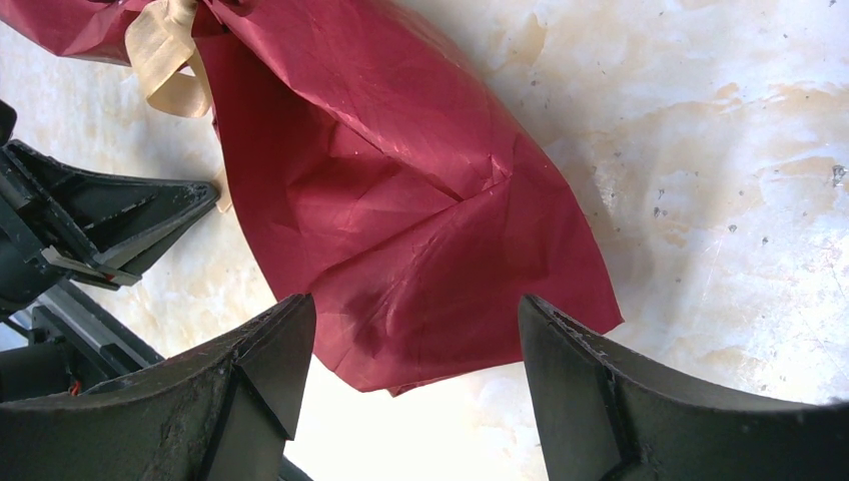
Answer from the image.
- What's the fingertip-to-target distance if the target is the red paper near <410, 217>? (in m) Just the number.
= 0.034
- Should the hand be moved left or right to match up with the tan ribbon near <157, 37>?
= left
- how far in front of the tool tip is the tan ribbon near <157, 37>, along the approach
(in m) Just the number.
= 0.131
